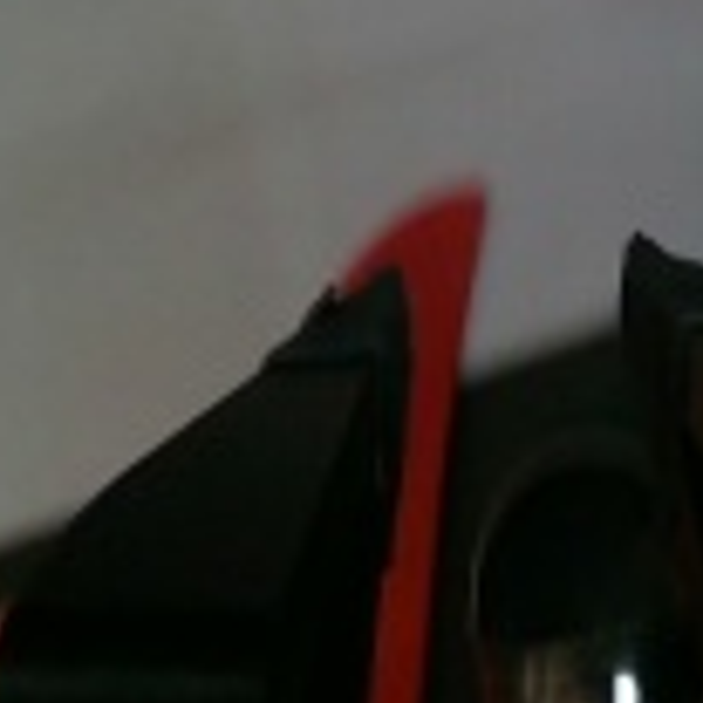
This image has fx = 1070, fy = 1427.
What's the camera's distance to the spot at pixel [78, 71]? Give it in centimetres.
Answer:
Somewhere near 27.2 centimetres.
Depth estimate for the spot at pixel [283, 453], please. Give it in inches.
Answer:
The depth is 3.8 inches.
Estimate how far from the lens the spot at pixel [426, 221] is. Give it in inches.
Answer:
That's 10.1 inches.
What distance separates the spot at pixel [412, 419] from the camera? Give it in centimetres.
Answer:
Maybe 25.9 centimetres.
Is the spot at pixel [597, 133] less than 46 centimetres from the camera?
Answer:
yes
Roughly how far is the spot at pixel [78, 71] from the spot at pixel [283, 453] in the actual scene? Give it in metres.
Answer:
approx 0.195 metres
